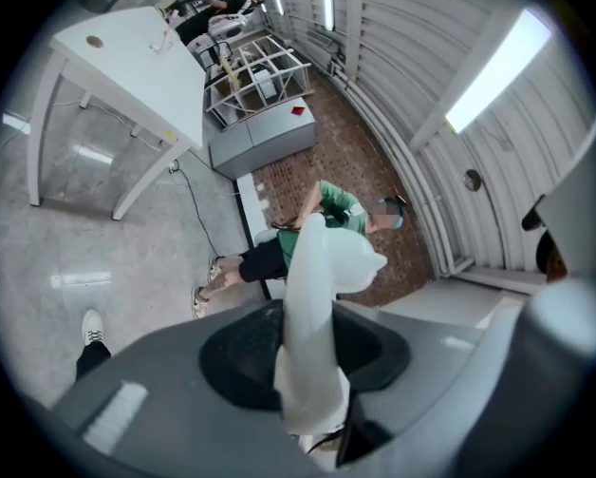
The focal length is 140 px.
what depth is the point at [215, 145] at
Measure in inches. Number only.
62.1
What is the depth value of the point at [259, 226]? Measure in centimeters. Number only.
203.9
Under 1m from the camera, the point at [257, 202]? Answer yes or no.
no
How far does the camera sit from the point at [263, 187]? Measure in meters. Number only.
2.063
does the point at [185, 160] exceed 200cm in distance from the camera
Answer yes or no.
no
